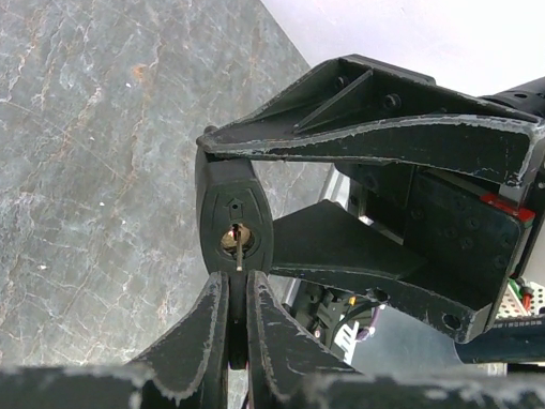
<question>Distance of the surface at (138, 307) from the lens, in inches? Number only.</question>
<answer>14.8</answer>
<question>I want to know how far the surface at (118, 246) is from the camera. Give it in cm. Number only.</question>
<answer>37.7</answer>
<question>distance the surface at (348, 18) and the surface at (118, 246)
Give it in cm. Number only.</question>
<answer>46.1</answer>
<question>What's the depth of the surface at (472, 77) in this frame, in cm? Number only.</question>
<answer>66.6</answer>
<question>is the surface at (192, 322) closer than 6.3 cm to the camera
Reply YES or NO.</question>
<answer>NO.</answer>
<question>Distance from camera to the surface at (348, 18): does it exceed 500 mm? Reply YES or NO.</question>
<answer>YES.</answer>
